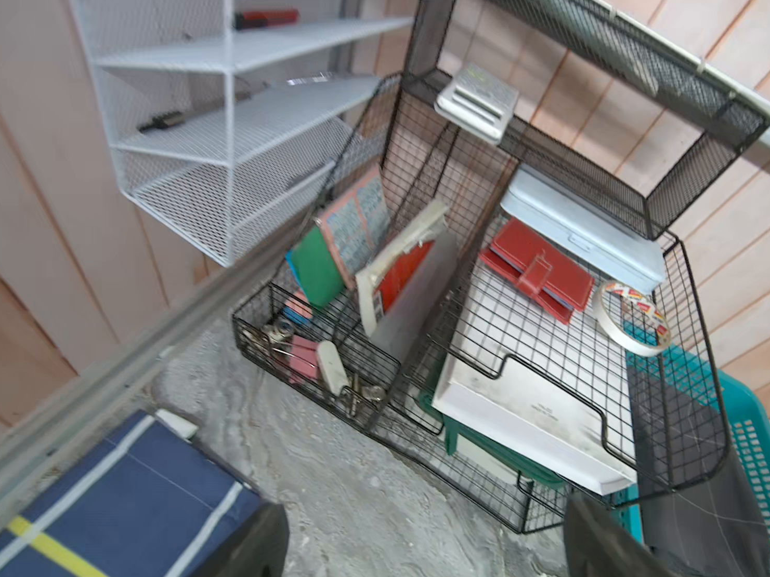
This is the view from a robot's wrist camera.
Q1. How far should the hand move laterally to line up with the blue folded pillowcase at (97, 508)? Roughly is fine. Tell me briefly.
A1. About 282mm left, I think.

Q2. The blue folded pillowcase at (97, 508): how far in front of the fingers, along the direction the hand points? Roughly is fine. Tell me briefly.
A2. Approximately 132mm.

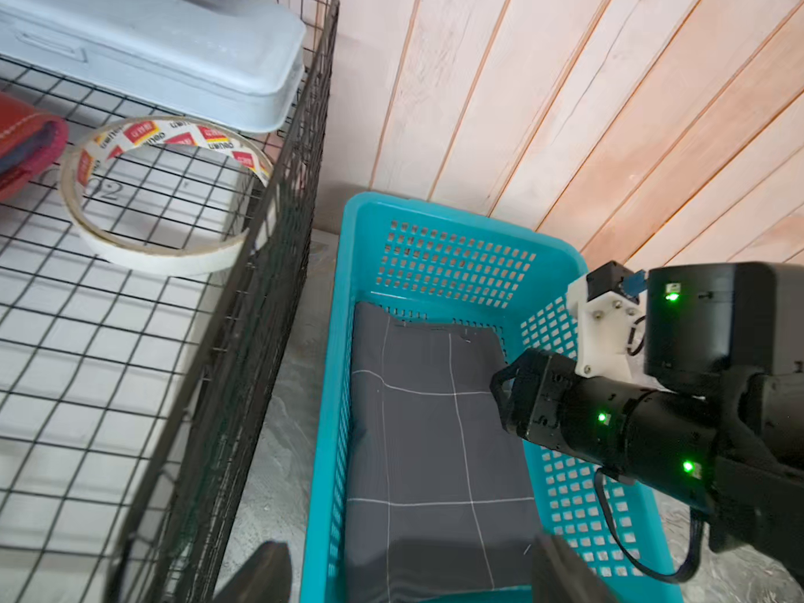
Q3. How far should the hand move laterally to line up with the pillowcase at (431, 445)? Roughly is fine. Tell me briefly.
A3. About 15mm right, I think.

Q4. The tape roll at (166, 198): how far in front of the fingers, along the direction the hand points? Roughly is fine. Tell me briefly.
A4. Approximately 123mm.

